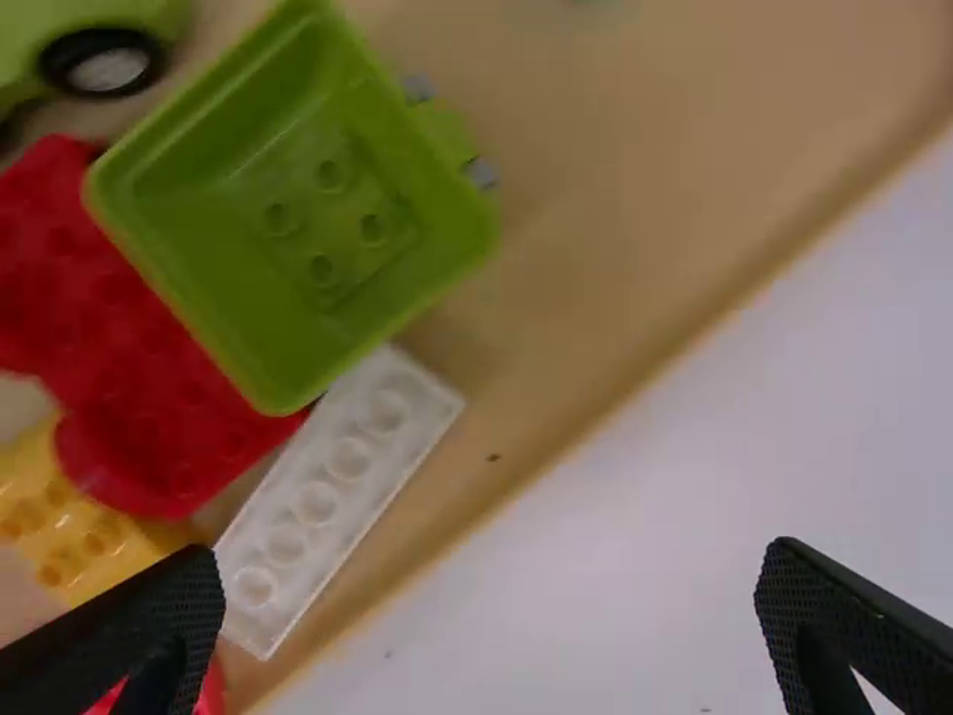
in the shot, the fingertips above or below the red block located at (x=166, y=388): Below.
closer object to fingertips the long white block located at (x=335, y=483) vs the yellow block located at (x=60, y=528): The long white block.
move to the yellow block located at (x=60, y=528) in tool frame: 117 millimetres left, 36 millimetres down, 50 millimetres forward.
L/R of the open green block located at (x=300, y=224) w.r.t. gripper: Left.
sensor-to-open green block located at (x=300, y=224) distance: 142 millimetres.
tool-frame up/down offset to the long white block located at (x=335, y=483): 29 millimetres down.
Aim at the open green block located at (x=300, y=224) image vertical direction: Up.
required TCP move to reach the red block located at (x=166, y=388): 82 millimetres left, 3 millimetres up, 58 millimetres forward.
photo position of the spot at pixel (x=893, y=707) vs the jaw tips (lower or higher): Lower.
